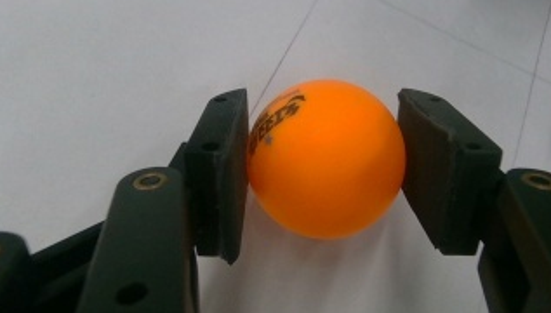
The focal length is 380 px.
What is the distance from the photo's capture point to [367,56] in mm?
141

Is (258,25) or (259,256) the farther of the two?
(258,25)

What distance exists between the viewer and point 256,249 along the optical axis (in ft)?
0.374

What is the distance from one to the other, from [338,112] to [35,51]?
0.355 ft

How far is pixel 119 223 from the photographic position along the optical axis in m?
0.062

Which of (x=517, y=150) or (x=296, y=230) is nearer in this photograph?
(x=296, y=230)

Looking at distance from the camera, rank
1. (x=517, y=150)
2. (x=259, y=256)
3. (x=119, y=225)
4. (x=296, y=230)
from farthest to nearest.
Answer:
(x=517, y=150) > (x=259, y=256) > (x=296, y=230) > (x=119, y=225)

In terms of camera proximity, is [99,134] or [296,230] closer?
[296,230]

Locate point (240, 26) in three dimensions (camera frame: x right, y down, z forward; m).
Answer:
(-0.013, -0.048, 0.140)

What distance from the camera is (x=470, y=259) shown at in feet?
0.390

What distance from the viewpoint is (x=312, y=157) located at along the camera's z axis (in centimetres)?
7.4

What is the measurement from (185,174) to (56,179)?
0.061 meters

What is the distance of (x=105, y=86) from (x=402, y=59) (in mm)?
107

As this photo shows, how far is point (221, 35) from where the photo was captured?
138 mm

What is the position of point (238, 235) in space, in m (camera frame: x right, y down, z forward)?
(-0.008, 0.018, 0.087)

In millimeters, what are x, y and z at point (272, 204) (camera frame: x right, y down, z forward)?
(-1, 10, 83)

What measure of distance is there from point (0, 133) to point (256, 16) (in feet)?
0.300

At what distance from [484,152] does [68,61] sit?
0.416 ft

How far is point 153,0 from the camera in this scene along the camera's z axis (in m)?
0.140

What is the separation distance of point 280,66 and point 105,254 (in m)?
0.096

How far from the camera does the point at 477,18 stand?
15.3cm

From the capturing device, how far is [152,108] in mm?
126

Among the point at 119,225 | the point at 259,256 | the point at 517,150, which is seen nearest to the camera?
the point at 119,225
